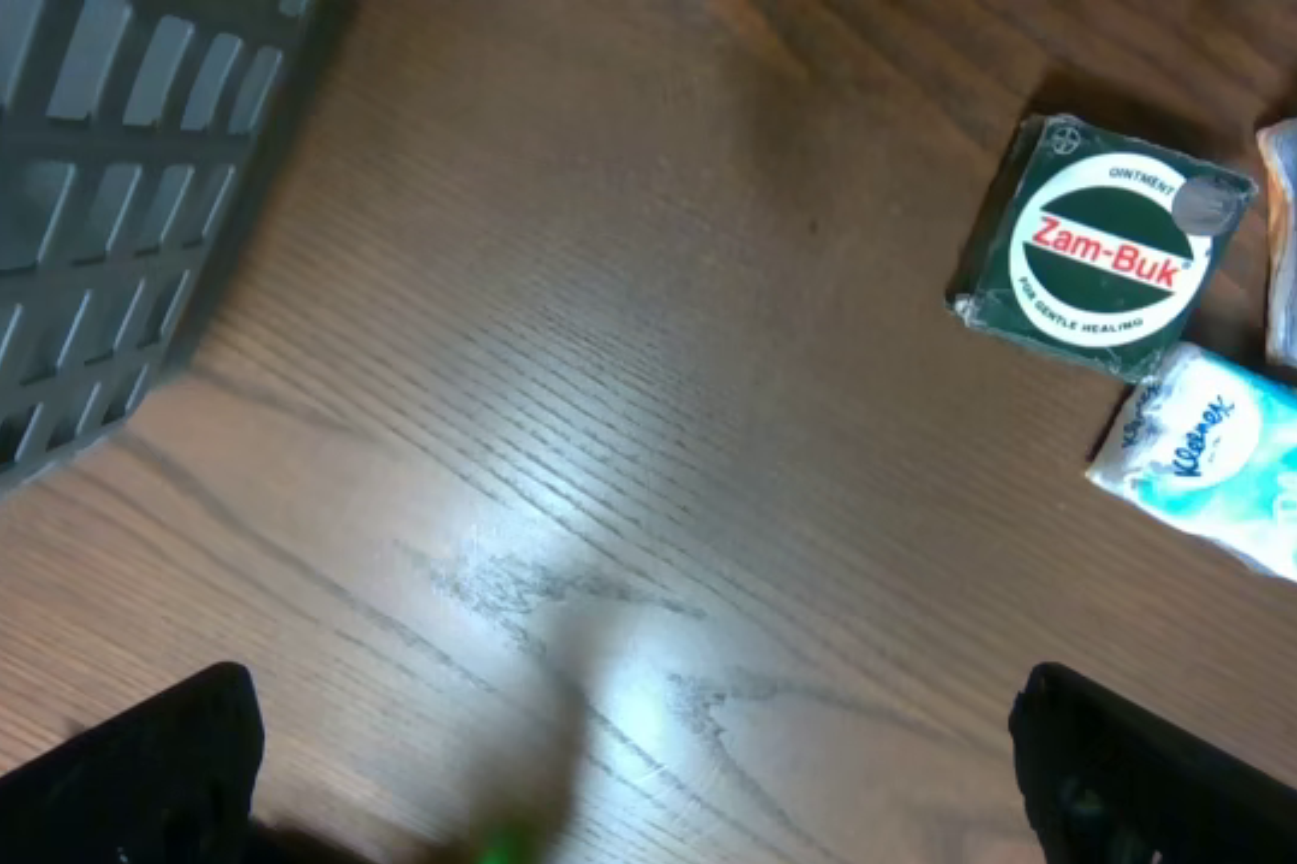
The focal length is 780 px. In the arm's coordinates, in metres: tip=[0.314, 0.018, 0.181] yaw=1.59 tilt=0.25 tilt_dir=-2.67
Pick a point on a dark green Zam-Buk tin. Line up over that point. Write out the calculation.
Dark green Zam-Buk tin: pixel (1091, 263)
Where the gripper would land: (684, 404)
Offset right in the picture ≈ 0.120 m
Offset up in the picture ≈ 0.053 m
Picture right, in the arm's axes = (cos(yaw), sin(yaw)) = (cos(1.59), sin(1.59)) = (-0.019, 1.000)
Picture up, in the arm's axes = (-sin(yaw), cos(yaw)) = (-1.000, -0.019)
Move = offset right × picture right + offset up × picture up = 0.120 × (-0.019, 1.000) + 0.053 × (-1.000, -0.019) = (-0.055, 0.119) m
Goal = tip + move = (0.314, 0.018) + (-0.055, 0.119) = (0.259, 0.137) m
Length of the move = √((-0.055)² + 0.119²) = 0.131 m
Lined up to begin with (within 0.02 m)? 0.131 ≥ 0.02, so no
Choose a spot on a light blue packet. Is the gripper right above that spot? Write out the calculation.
Light blue packet: pixel (1245, 460)
Where the gripper would land: (684, 404)
Offset right in the picture ≈ 0.171 m
Offset up in the picture ≈ -0.004 m
Picture right, in the arm's axes = (cos(yaw), sin(yaw)) = (cos(1.59), sin(1.59)) = (-0.019, 1.000)
Picture up, in the arm's axes = (-sin(yaw), cos(yaw)) = (-1.000, -0.019)
Move = offset right × picture right + offset up × picture up = 0.171 × (-0.019, 1.000) + (-0.004) × (-1.000, -0.019) = (0.001, 0.171) m
Goal = tip + move = (0.314, 0.018) + (0.001, 0.171) = (0.315, 0.189) m
Length of the move = √(0.001² + 0.171²) = 0.171 m
Lined up (within 0.02 m)? 0.171 ≥ 0.02, so no
